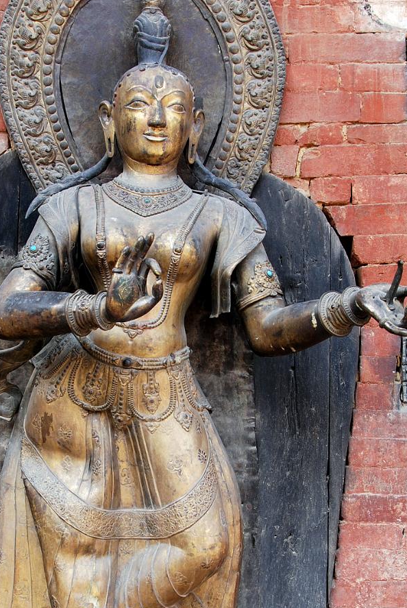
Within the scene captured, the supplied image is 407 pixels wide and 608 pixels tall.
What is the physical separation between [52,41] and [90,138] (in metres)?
0.35

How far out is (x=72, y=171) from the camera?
359cm

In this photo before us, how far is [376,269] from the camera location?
3630 mm

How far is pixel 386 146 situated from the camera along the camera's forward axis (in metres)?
3.69

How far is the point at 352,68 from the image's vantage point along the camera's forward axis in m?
3.72

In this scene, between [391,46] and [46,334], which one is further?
[391,46]

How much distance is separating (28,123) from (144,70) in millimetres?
462

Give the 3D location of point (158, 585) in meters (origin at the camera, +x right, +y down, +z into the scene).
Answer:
(-0.14, 0.88, 3.19)

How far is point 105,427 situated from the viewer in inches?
129

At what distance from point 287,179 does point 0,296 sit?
113cm

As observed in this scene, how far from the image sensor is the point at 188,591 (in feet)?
10.6

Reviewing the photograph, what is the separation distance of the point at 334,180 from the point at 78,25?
104 cm

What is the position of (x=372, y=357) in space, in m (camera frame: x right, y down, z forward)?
(0.58, 0.19, 3.60)

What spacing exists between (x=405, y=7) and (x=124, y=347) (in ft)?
5.21

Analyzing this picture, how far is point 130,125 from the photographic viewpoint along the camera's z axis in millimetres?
3381

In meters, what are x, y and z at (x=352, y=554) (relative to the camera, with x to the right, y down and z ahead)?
(0.51, 0.85, 3.50)

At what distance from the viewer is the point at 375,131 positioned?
3.70m

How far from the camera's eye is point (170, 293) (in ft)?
10.9

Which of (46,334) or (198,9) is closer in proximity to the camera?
(46,334)

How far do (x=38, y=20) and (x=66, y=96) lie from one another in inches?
10.8
